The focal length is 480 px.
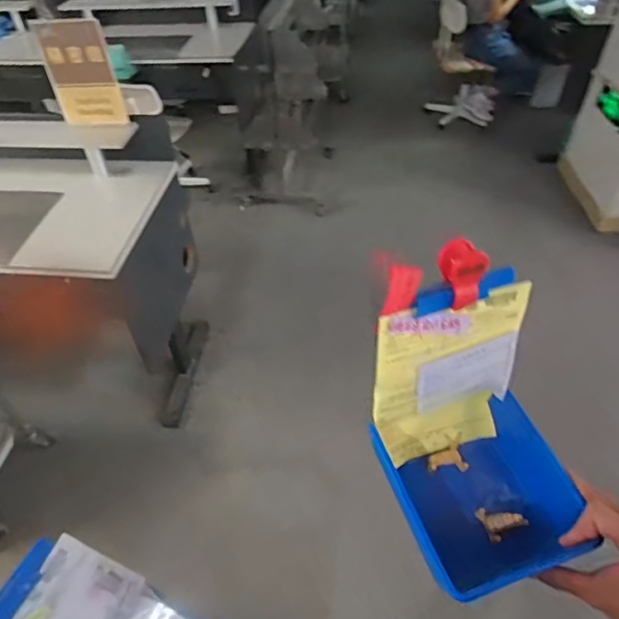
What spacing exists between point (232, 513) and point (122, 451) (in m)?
0.508

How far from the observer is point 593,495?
435 millimetres

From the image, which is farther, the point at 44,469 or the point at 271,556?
the point at 271,556

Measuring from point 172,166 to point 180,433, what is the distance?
39.85 inches

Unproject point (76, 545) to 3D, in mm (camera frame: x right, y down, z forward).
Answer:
(-241, 245, 482)

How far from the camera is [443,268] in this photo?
1.332 ft

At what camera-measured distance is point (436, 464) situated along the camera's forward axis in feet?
1.667

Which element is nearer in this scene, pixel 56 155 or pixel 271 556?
pixel 56 155

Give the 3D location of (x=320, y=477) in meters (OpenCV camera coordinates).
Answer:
(0.043, 0.677, 1.923)

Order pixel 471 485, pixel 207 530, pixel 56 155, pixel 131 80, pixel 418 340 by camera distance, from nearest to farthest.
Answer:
1. pixel 418 340
2. pixel 471 485
3. pixel 56 155
4. pixel 207 530
5. pixel 131 80

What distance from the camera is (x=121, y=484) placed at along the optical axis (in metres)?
1.833

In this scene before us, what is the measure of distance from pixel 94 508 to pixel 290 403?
2.747 ft

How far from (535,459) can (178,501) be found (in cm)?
165.3

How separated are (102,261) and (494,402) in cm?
143.5

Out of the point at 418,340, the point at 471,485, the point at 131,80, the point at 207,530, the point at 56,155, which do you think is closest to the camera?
the point at 418,340

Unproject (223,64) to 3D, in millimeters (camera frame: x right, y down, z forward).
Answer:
(-440, -1254, 2453)

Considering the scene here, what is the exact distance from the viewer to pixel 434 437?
53.3 cm

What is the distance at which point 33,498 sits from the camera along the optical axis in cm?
158.6

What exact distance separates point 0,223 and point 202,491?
133.1 cm

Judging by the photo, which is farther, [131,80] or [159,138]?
[131,80]

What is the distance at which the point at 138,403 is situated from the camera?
1.859 meters

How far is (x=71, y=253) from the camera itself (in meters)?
1.553

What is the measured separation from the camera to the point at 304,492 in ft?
6.277
